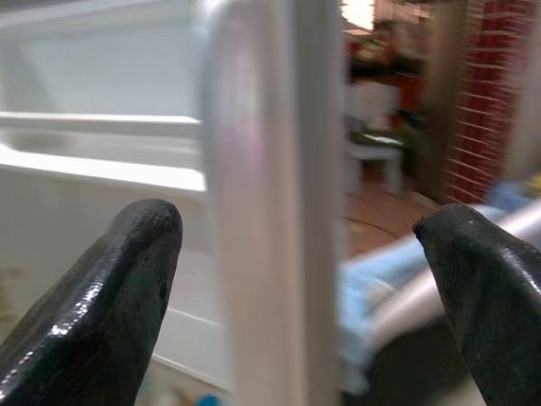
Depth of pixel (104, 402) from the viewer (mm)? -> 63 mm.
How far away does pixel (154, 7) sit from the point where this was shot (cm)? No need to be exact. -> 31 cm.
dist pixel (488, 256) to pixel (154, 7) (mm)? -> 320 mm.
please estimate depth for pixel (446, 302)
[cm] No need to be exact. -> 9 cm.
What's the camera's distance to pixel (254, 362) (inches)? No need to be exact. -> 12 in.
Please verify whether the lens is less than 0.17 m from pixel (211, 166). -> No.
